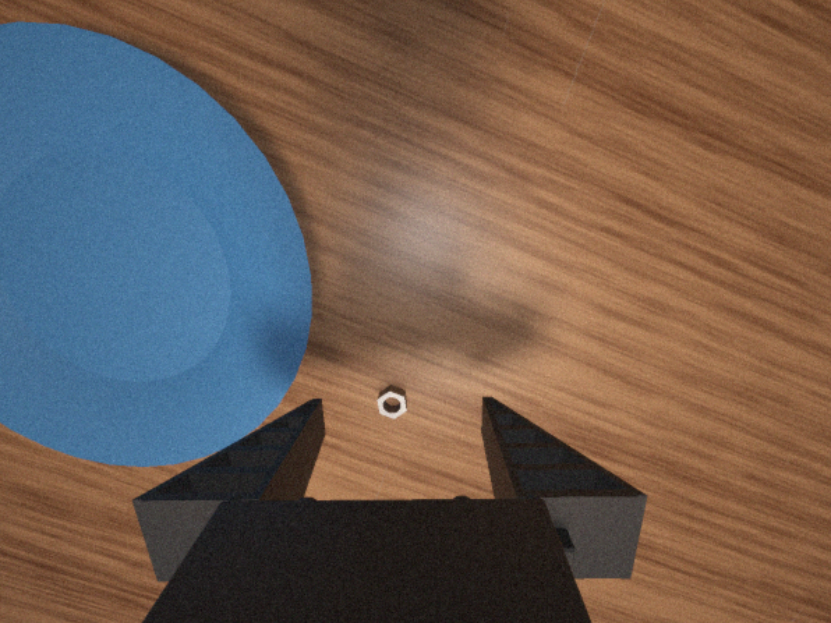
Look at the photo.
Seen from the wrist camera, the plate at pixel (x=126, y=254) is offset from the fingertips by 0.121 metres left.
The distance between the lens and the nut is 0.174 metres.
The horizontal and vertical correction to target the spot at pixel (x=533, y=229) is 0.054 metres right and 0.068 metres up.
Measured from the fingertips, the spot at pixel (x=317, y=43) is 0.145 metres away.
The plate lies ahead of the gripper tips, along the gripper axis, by 0.034 metres.
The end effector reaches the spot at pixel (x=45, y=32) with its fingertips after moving 0.123 metres left, 0.136 metres up and 0.025 metres forward.
